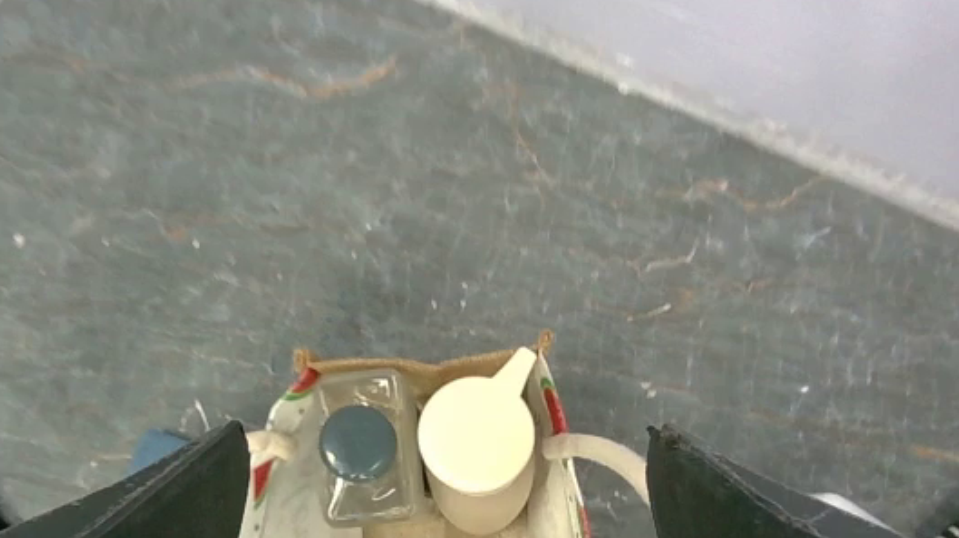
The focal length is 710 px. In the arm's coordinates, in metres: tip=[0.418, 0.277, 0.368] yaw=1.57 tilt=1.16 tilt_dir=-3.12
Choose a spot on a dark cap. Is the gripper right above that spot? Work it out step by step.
Dark cap: at (359, 442)
Going straight down, the gripper lands at: (470, 514)
Offset right in the picture ≈ -0.049 m
Offset up in the picture ≈ 0.029 m
Picture right, in the arm's axes = (cos(yaw), sin(yaw)) = (cos(1.57), sin(1.57)) = (0.001, 1.000)
Picture up, in the arm's axes = (-sin(yaw), cos(yaw)) = (-1.000, 0.001)
Move = offset right · picture right + offset up · picture up = -0.049 · (0.001, 1.000) + 0.029 · (-1.000, 0.001) = (-0.029, -0.049) m
Goal = tip + move = (0.418, 0.277) + (-0.029, -0.049) = (0.389, 0.228) m
Length of the move = √((-0.029)² + (-0.049)²) = 0.057 m
Lined up (within 0.02 m)? 0.057 ≥ 0.02, so no
